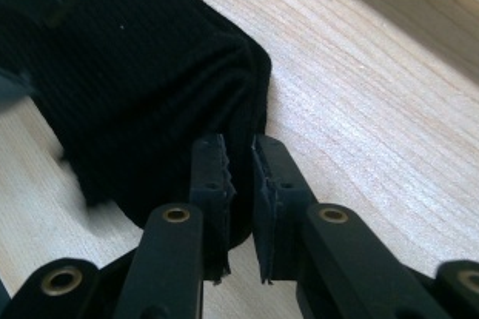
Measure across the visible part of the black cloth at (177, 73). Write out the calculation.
Actual span ≈ 8.9 cm
Opposite edges: (64, 156), (239, 29)
Span in the image = √((239 − 64)² + (156 − 29)²) = 216 px
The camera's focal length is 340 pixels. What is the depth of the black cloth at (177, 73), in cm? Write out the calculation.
Distance = focal length × actual span / span in the image = 340 × 8.9 / 216 = 14.0 cm
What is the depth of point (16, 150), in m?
0.16
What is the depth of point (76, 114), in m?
0.14
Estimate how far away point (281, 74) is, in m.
0.14
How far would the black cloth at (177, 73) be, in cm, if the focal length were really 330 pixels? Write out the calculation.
Distance = focal length × actual span / span in the image = 330 × 8.9 / 216 = 13.6 cm
